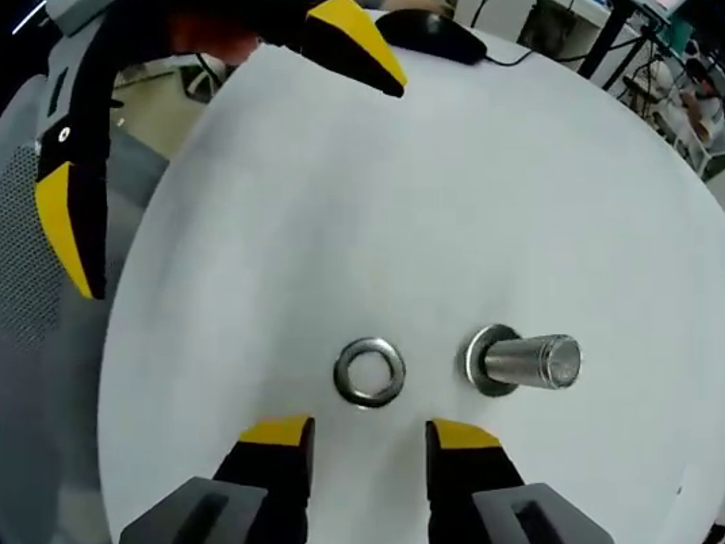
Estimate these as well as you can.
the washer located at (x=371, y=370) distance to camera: 14 cm.
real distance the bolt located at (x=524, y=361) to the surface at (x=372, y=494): 10 cm.
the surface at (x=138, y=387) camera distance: 13 cm.
